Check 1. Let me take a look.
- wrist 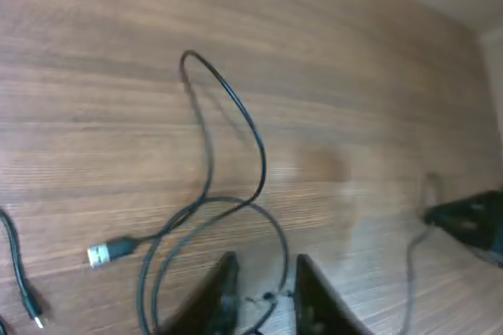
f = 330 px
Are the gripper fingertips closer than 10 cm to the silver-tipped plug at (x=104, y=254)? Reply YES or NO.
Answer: NO
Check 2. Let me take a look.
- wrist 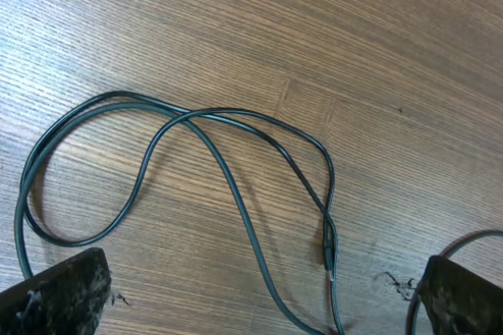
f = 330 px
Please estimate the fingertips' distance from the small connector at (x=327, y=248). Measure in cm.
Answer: 15.2 cm
